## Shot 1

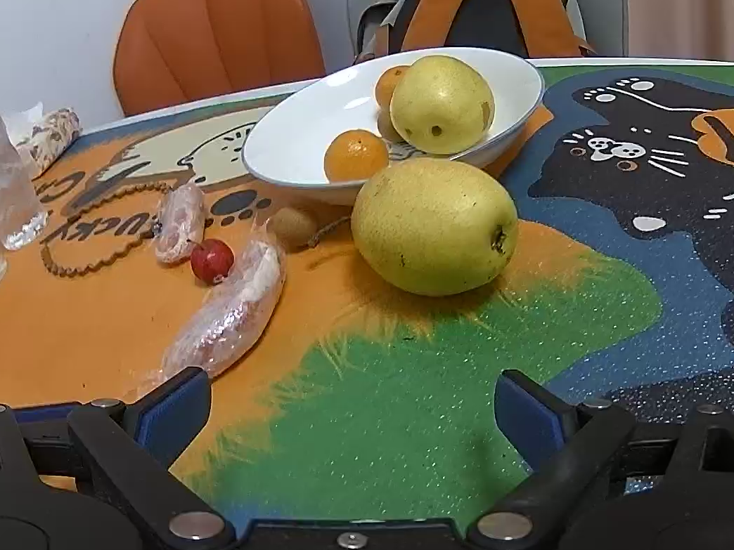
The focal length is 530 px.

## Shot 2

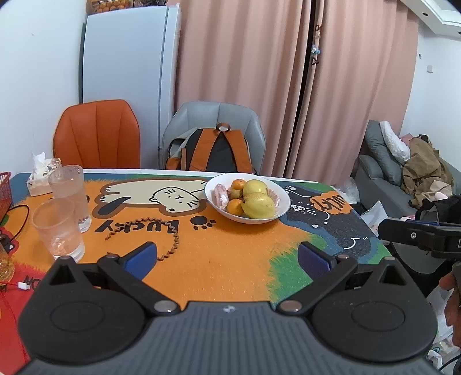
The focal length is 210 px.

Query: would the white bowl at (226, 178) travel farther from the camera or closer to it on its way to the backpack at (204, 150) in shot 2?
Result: Farther.
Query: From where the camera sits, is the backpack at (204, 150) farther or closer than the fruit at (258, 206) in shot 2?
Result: Farther.
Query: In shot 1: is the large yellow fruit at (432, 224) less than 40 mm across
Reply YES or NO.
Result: NO.
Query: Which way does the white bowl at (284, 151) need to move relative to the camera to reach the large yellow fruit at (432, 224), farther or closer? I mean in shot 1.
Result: Closer.
